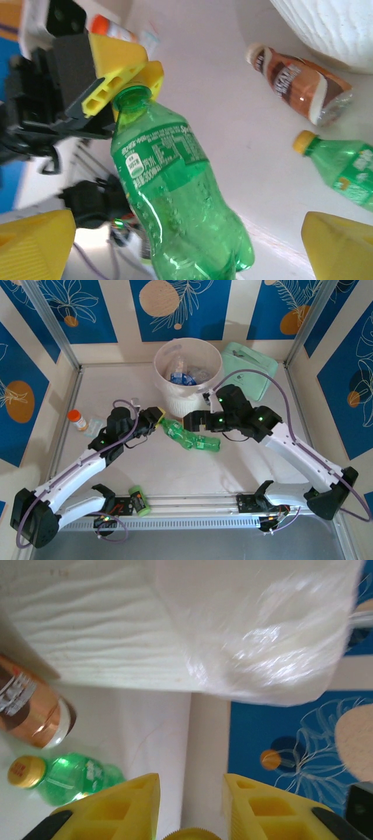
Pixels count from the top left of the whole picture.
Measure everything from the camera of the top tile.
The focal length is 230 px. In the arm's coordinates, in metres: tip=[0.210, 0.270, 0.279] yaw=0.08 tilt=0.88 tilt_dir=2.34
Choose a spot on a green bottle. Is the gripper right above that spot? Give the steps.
Green bottle: pixel (175, 193)
Where the gripper would land: (311, 193)
Error right in the picture ~ -0.026 m
Error up in the picture ~ 0.010 m
Picture right, in the arm's axes = (cos(yaw), sin(yaw)) = (cos(0.08), sin(0.08)) = (0.997, 0.080)
Picture up, in the arm's axes = (-sin(yaw), cos(yaw)) = (-0.080, 0.997)
Move = error right * picture right + error up * picture up = -0.026 * (0.997, 0.080) + 0.010 * (-0.080, 0.997) = (-0.027, 0.008) m
Target = tip + move = (0.210, 0.270) + (-0.027, 0.008) = (0.183, 0.278) m
Distance to move = sqrt((-0.027)**2 + 0.008**2) = 0.028 m
Lined up (within 0.02 m)? 0.028 >= 0.02, so no
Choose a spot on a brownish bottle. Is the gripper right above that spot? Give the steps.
Brownish bottle: pixel (300, 87)
Where the gripper would land: (311, 193)
Error right in the picture ~ 0.008 m (measured in the arm's xy plane; from this camera angle, the point appears left of the landing spot)
Error up in the picture ~ 0.126 m
Picture right, in the arm's axes = (cos(yaw), sin(yaw)) = (cos(0.08), sin(0.08)) = (0.997, 0.080)
Picture up, in the arm's axes = (-sin(yaw), cos(yaw)) = (-0.080, 0.997)
Move = error right * picture right + error up * picture up = 0.008 * (0.997, 0.080) + 0.126 * (-0.080, 0.997) = (-0.002, 0.126) m
Target = tip + move = (0.210, 0.270) + (-0.002, 0.126) = (0.208, 0.396) m
Distance to move = sqrt((-0.002)**2 + 0.126**2) = 0.126 m
Lined up (within 0.02 m)? 0.126 >= 0.02, so no
